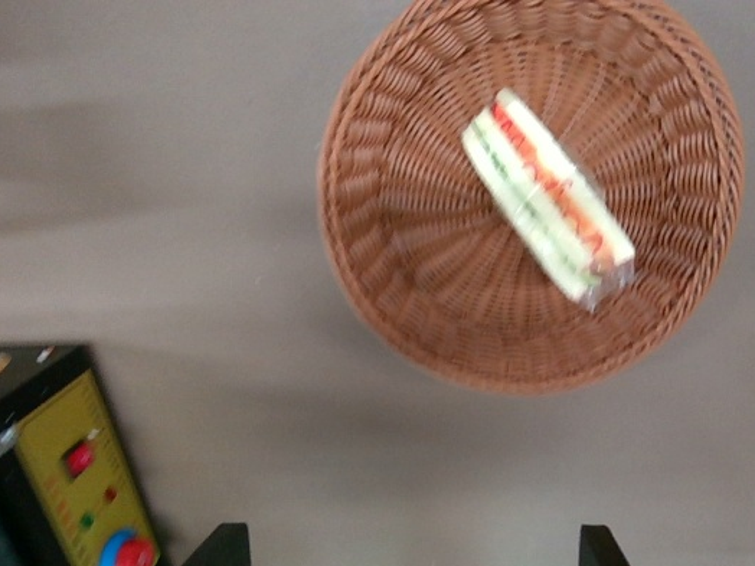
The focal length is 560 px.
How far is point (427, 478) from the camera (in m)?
0.566
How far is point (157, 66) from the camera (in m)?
0.407
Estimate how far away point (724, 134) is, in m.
0.361
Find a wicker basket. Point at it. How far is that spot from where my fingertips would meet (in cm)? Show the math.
Where the fingertips would meet: at (419, 532), depth: about 16.3 cm
Wicker basket: at (618, 75), depth: about 38.9 cm
Ahead = object depth - fingertip depth = 38.9 - 16.3 = 22.6 cm
Right of the fingertips: about 12.3 cm
Down from the fingertips: about -24.7 cm
Distance = sqrt(ahead^2 + right^2 + down^2) = sqrt(22.6^2 + 12.3^2 + (-24.7)^2) = 35.7 cm
